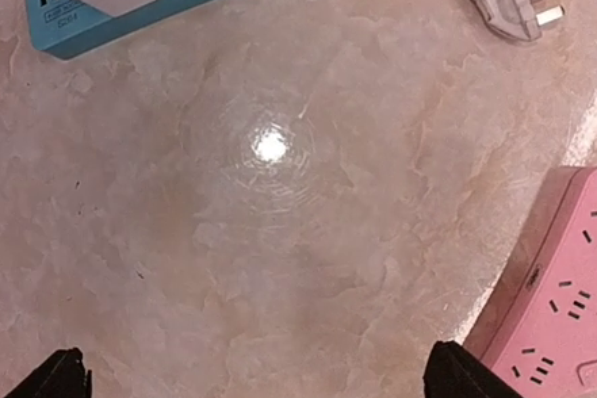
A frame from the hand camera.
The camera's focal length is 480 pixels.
Were the photo reflected across its vertical midline, where would the teal power strip @ (65,27) end up, right or left? Answer: right
If the robot turns its camera a little to the left, does the pink block @ (592,322) move toward the middle of the view? Answer: no
If this image were shown on a transparent display and viewed from its back, is the pink block @ (592,322) to the left or right of the teal power strip @ (65,27)? Answer: left
In a top-to-bottom list of what's in the photo, would the pink block @ (592,322) be placed ahead of the teal power strip @ (65,27)? Answer: no
